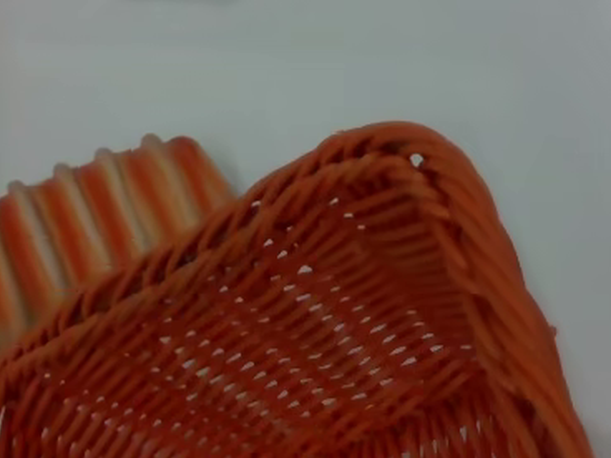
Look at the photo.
Operator: What's the as-the-crow-flies distance from the point at (x=543, y=93) to the point at (x=24, y=307)? (Unit: centimetres) Leave out the unit.
Robot: 25.4
Operator: Point to the orange basket. If something is missing from the image, reply unknown.
Robot: (x=294, y=445)
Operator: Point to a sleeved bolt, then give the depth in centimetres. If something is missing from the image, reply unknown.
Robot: unknown
